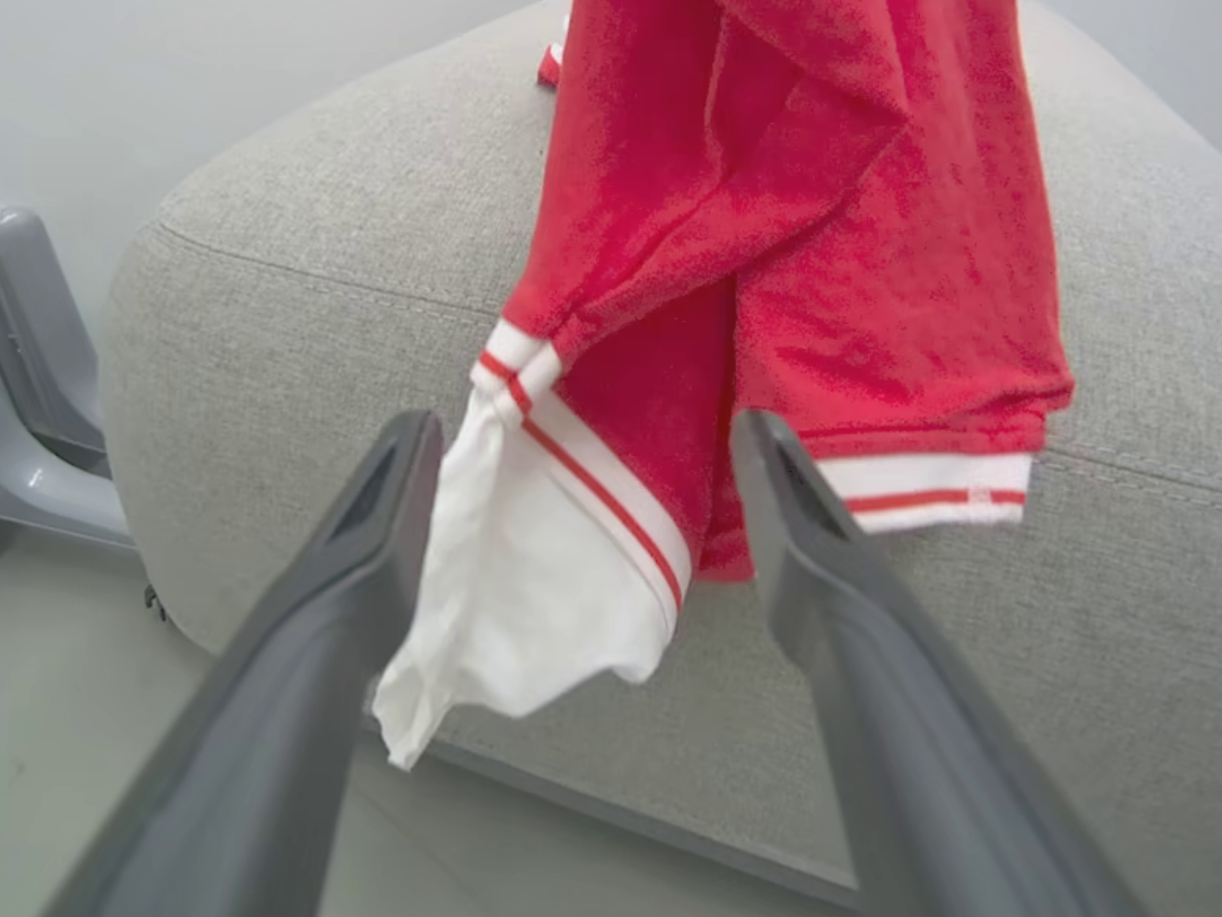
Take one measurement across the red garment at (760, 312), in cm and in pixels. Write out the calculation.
True span: about 13.0 cm
Edges: (528, 260), (1069, 383)
Span in the image = sqrt((1069 - 528)^2 + (383 - 260)^2) = 555 px
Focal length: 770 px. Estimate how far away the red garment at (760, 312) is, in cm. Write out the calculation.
Depth = focal length * true span / span in the image = 770 * 13.0 / 555 = 18.0 cm
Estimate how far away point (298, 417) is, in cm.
28.0
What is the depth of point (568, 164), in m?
0.17
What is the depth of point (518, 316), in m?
0.17
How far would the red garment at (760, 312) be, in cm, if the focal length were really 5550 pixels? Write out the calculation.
Depth = focal length * true span / span in the image = 5550 * 13.0 / 555 = 130.0 cm
